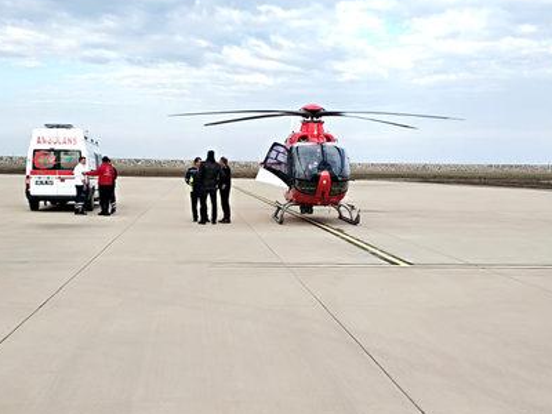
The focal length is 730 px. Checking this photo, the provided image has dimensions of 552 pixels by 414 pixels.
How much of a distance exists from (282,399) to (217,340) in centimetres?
170

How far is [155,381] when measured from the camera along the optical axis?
17.0 ft

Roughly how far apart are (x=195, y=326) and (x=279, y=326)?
0.81 m

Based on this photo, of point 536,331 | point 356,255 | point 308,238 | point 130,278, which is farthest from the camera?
point 308,238

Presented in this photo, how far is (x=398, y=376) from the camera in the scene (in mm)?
5461

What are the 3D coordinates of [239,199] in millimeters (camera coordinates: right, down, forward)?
(-1629, -336, 32222)

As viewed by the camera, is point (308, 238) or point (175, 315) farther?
point (308, 238)

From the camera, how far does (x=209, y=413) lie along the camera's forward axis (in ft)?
14.9

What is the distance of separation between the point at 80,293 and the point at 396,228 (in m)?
11.4

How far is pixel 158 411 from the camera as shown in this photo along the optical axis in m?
4.55

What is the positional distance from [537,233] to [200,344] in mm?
13313

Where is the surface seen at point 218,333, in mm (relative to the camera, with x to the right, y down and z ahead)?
(-532, 1171, 6709)

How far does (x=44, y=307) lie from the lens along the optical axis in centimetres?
769

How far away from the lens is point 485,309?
8.12 m

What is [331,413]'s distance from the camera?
4.59m

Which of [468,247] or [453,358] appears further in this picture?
[468,247]

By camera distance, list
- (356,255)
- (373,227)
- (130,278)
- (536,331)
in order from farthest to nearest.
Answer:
(373,227), (356,255), (130,278), (536,331)

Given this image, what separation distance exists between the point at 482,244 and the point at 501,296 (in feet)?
20.1

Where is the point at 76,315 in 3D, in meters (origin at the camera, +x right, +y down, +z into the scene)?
(-2.03, 1.10, 7.31)

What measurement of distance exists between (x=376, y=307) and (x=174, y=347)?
9.12ft

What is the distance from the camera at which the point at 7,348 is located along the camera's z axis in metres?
5.98

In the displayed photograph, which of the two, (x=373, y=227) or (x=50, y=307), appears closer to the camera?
(x=50, y=307)

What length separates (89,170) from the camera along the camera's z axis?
21401 mm
